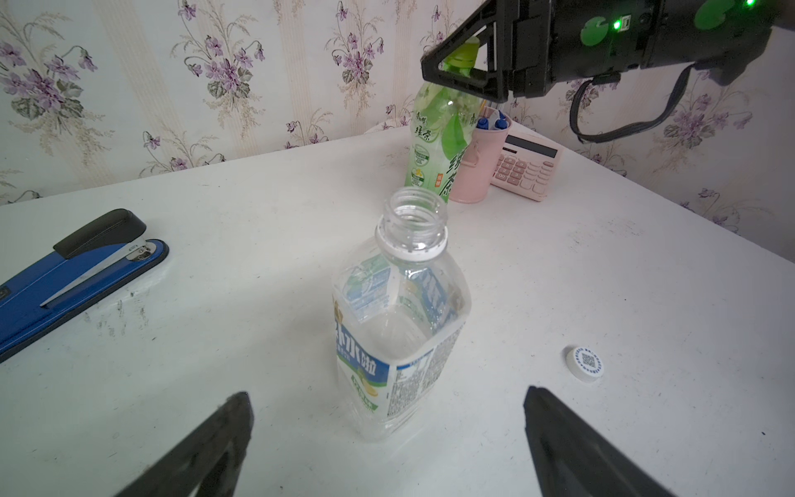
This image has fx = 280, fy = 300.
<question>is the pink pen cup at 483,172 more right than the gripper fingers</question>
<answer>yes</answer>
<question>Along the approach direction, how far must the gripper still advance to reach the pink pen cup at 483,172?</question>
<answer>Looks like 362 millimeters.</answer>
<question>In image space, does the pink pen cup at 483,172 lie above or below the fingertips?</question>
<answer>In the photo, the pink pen cup at 483,172 is above the fingertips.</answer>
